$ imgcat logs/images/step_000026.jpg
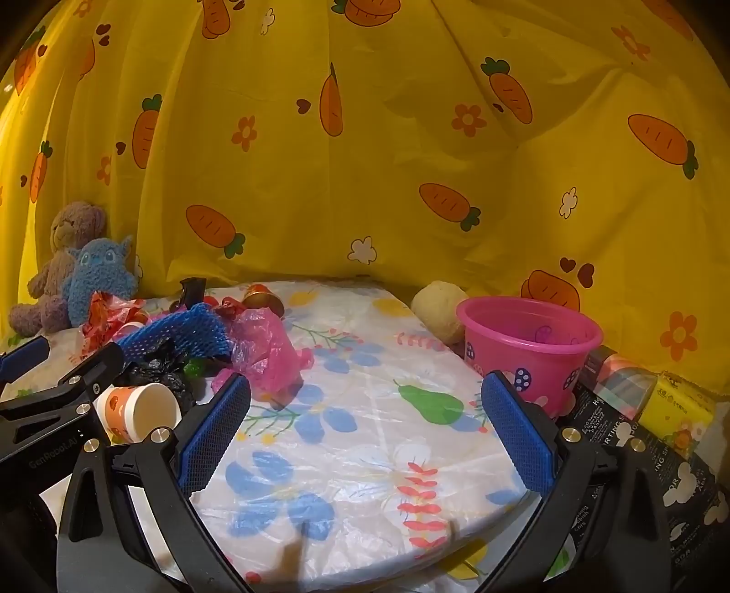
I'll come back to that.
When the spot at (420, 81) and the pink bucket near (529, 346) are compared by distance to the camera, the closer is the pink bucket near (529, 346).
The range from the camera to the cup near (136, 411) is 17.0 cm.
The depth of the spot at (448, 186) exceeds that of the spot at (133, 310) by 32.5 cm.
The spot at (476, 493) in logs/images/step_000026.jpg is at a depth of 18.4 cm.
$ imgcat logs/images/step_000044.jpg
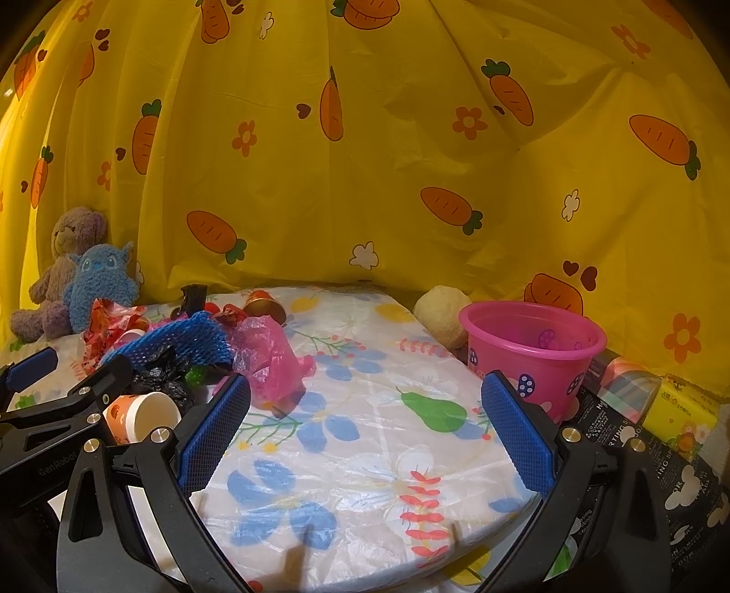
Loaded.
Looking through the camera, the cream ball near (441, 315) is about 55.7 cm away.
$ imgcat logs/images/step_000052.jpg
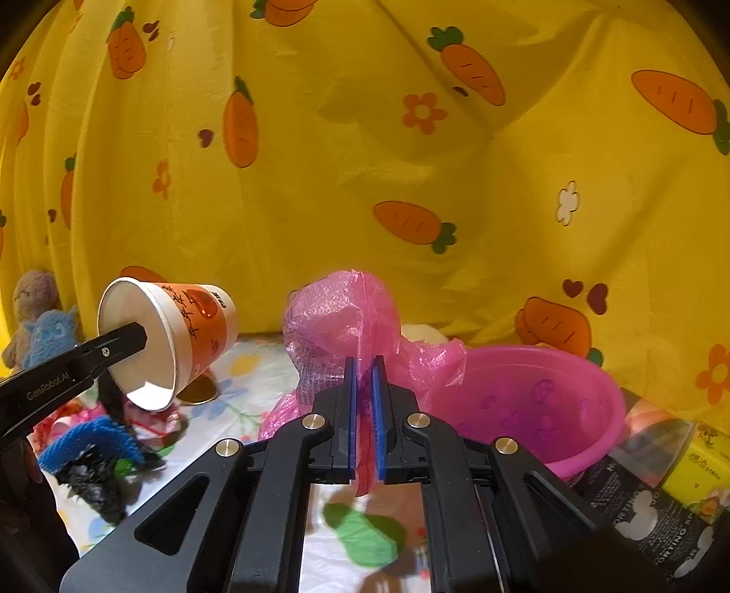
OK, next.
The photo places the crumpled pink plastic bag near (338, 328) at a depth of 14.0 cm.
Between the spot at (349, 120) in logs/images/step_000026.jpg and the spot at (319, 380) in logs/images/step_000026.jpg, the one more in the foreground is the spot at (319, 380) in logs/images/step_000026.jpg.
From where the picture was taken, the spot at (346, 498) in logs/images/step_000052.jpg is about 22.4 cm away.
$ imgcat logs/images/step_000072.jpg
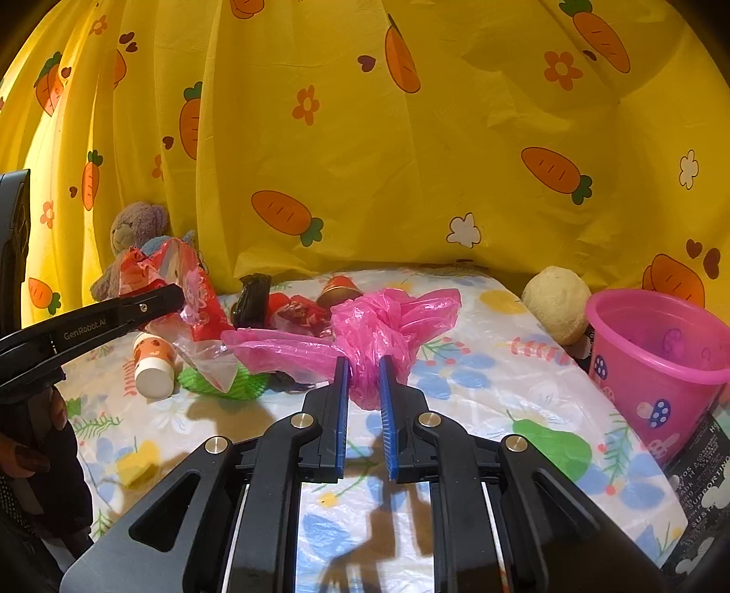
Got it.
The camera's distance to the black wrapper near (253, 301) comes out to 31.5 cm.
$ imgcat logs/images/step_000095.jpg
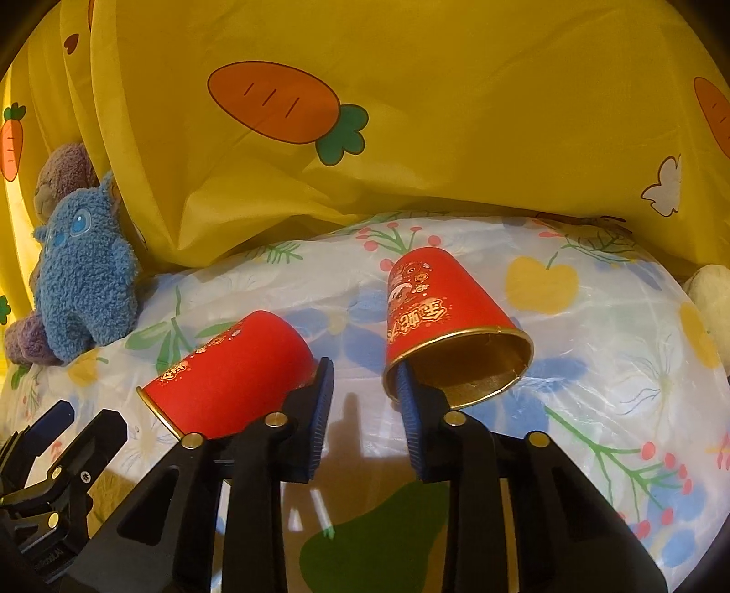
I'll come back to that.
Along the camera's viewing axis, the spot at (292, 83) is 19.8 cm out.
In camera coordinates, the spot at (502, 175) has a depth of 19.1 cm.
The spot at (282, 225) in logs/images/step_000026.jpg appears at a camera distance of 55.3 cm.
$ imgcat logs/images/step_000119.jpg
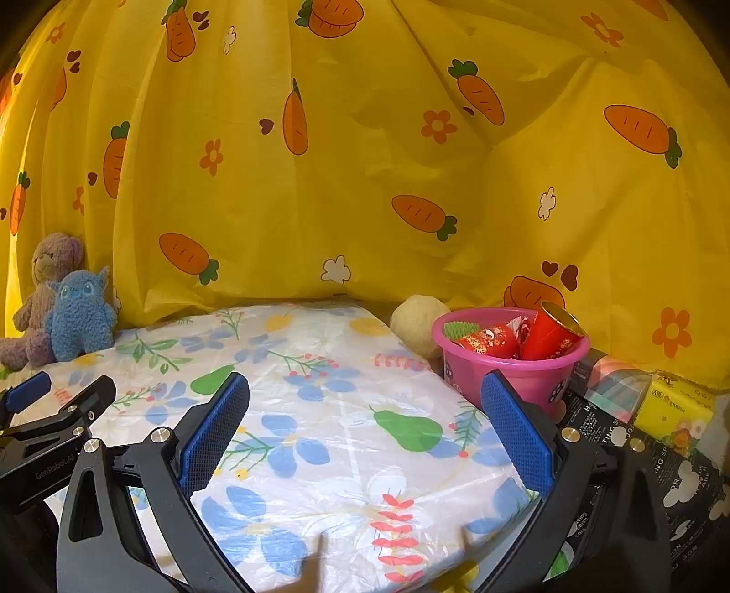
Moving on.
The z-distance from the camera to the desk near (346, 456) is 25.3 cm.
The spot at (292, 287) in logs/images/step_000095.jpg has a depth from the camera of 22.6 cm.
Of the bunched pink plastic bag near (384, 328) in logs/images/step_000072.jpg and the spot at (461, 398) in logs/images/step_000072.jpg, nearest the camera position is the bunched pink plastic bag near (384, 328) in logs/images/step_000072.jpg.
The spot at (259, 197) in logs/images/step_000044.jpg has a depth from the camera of 53.6 cm.
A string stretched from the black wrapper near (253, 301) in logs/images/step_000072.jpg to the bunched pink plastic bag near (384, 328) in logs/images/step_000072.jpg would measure 22.2 cm.
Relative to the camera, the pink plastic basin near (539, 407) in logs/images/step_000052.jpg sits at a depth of 32.1 cm.
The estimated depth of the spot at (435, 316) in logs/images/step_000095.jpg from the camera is 12.0 cm.
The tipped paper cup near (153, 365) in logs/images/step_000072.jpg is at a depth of 26.2 cm.
